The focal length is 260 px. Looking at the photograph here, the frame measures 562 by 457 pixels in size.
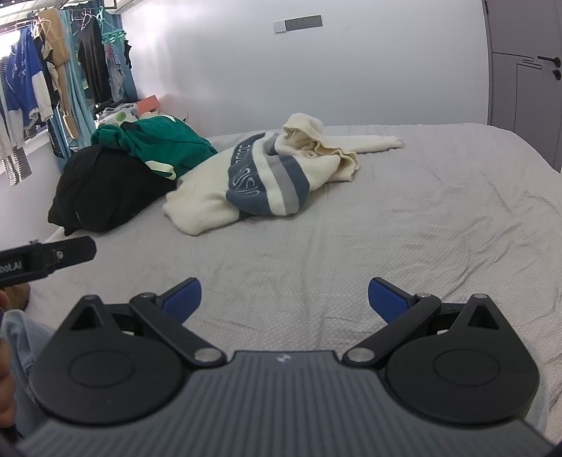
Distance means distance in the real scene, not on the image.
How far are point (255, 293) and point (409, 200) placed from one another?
362 mm

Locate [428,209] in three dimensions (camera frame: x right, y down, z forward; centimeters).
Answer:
(28.6, -1.3, 47.3)

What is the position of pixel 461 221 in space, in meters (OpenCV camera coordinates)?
(0.334, 0.011, 0.421)

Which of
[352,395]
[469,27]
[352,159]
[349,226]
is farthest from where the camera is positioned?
[469,27]

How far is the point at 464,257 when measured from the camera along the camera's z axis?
35.6cm

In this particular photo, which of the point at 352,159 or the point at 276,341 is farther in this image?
the point at 352,159

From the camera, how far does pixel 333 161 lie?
606 millimetres

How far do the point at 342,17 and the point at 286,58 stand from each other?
0.531m

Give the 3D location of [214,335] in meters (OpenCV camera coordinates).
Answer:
(-0.102, 0.172, 0.341)

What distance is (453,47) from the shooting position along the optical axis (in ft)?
4.369

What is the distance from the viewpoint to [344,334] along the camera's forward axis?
1.022 feet

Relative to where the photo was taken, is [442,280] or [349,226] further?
[349,226]

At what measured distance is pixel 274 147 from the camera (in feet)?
2.297

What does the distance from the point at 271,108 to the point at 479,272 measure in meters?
1.882

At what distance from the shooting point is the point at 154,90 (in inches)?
77.13

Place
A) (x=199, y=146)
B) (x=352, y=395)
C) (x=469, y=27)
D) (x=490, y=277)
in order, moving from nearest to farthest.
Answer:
(x=352, y=395), (x=490, y=277), (x=199, y=146), (x=469, y=27)

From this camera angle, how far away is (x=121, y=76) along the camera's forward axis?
1.406 metres

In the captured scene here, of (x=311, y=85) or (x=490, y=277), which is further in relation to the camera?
(x=311, y=85)

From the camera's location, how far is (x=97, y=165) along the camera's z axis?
591mm

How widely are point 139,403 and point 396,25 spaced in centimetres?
208.1

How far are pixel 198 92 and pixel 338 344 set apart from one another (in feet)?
7.092

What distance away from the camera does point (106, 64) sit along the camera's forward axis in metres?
1.288

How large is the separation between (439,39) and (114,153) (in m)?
2.071
